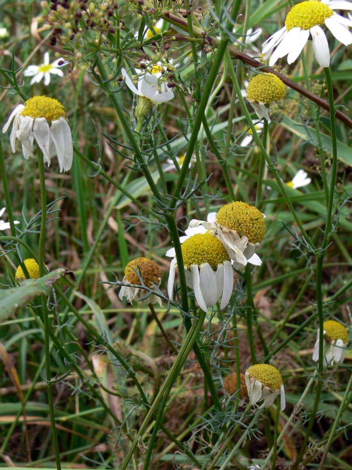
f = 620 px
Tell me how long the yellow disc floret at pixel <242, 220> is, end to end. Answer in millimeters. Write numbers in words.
thirteen millimetres
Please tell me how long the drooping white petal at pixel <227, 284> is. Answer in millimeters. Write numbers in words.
twelve millimetres
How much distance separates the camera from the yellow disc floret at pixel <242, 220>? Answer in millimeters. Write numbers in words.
one hundred fifty-nine millimetres
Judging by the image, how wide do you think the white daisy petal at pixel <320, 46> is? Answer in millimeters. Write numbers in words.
four millimetres
